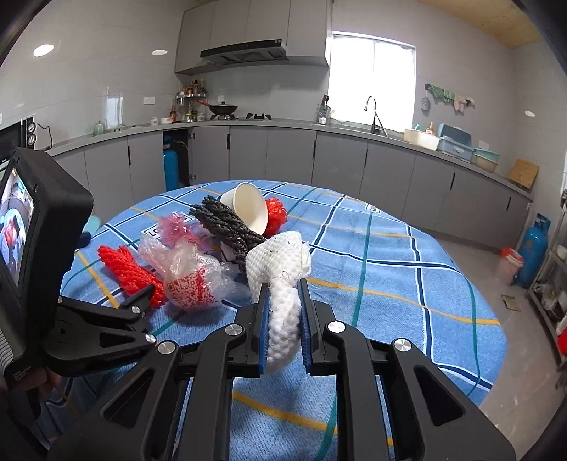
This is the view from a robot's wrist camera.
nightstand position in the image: Not in this picture
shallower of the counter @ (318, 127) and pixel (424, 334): Pixel (424, 334)
